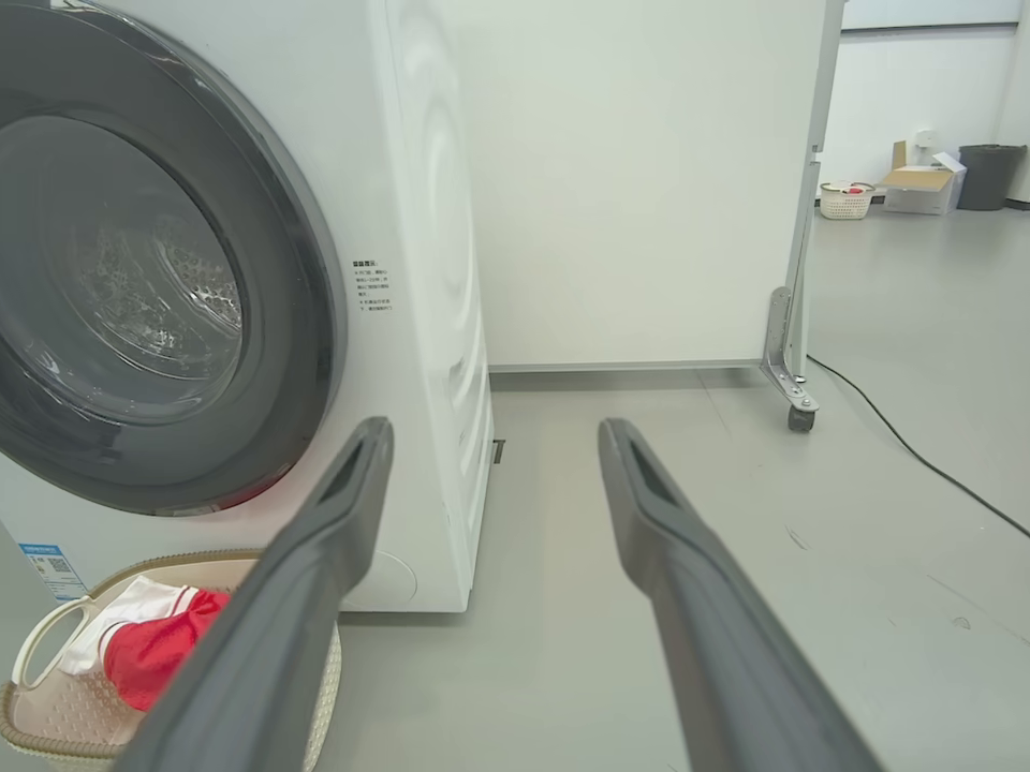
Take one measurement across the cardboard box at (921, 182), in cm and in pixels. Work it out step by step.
True span ≈ 32.4 cm
Opposite edges: (888, 174), (960, 193)
Apparent span = √((960 - 888)² + (193 - 174)²) = 74 px
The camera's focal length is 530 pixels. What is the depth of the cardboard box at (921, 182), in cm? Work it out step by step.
Depth = focal length × true span / apparent span = 530 × 32.4 / 74 = 232.1 cm
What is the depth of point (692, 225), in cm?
100.7
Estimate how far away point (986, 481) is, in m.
0.778
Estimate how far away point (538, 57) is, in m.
0.907
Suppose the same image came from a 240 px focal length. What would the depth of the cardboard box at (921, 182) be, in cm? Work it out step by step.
Depth = focal length × true span / apparent span = 240 × 32.4 / 74 = 105.1 cm
